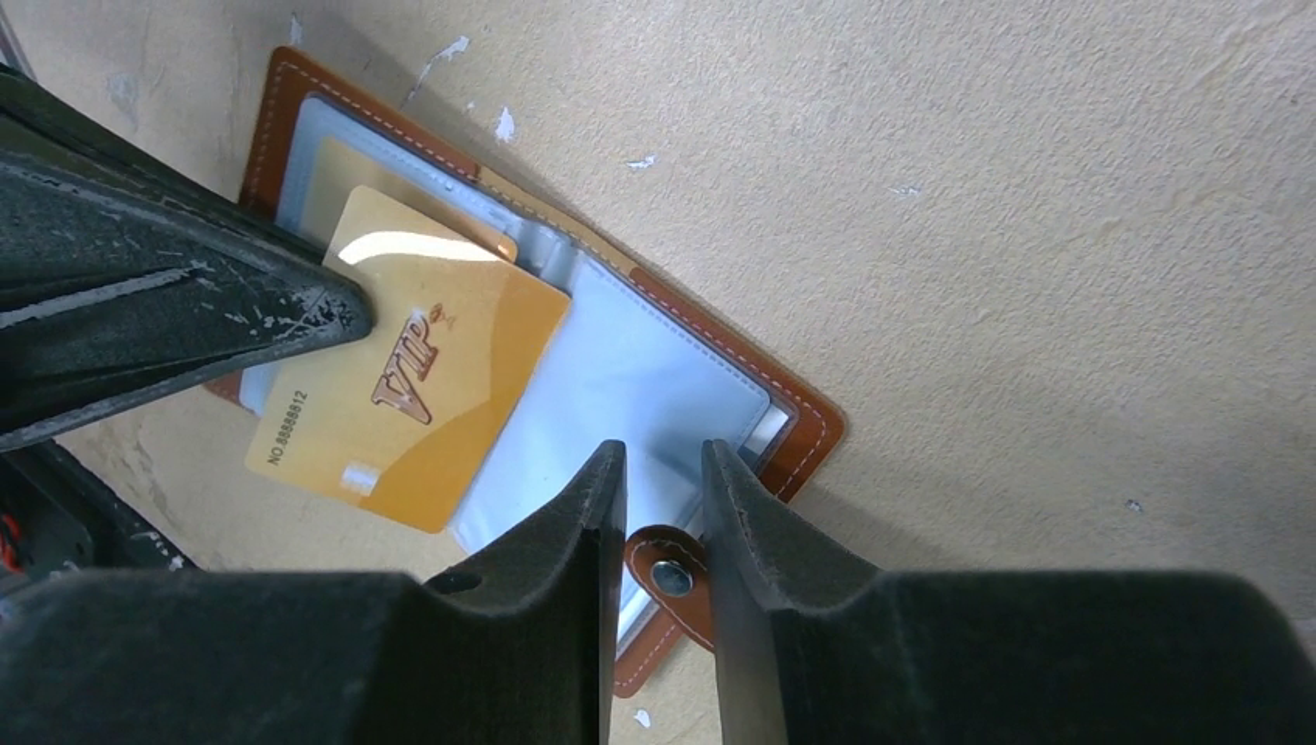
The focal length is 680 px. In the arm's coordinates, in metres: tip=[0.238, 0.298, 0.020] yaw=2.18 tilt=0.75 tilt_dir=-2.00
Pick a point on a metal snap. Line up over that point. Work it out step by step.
Metal snap: at (669, 575)
Where the gripper would land: (679, 440)
Gap right in the picture ≈ 0.003 m
Gap up in the picture ≈ -0.028 m
Picture right, in the arm's axes = (cos(yaw), sin(yaw)) = (cos(2.18), sin(2.18)) = (-0.572, 0.820)
Picture up, in the arm's axes = (-sin(yaw), cos(yaw)) = (-0.820, -0.572)
Move = gap right × picture right + gap up × picture up = 0.003 × (-0.572, 0.820) + (-0.028) × (-0.820, -0.572) = (0.021, 0.018) m
New position = tip + move = (0.238, 0.298) + (0.021, 0.018) = (0.259, 0.316) m
Distance to move = √(0.021² + 0.018²) = 0.028 m
Lined up before the move (within 0.02 m)? 0.028 ≥ 0.02, so no
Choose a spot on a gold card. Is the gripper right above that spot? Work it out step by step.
Gold card: at (390, 404)
Where the gripper would land: (679, 440)
Gap right in the picture ≈ -0.073 m
Gap up in the picture ≈ 0.004 m
Picture right, in the arm's axes = (cos(yaw), sin(yaw)) = (cos(2.18), sin(2.18)) = (-0.572, 0.820)
Picture up, in the arm's axes = (-sin(yaw), cos(yaw)) = (-0.820, -0.572)
Move = gap right × picture right + gap up × picture up = -0.073 × (-0.572, 0.820) + 0.004 × (-0.820, -0.572) = (0.038, -0.062) m
New position = tip + move = (0.238, 0.298) + (0.038, -0.062) = (0.276, 0.236) m
Distance to move = √(0.038² + (-0.062)²) = 0.073 m
Lined up (within 0.02 m)? 0.073 ≥ 0.02, so no
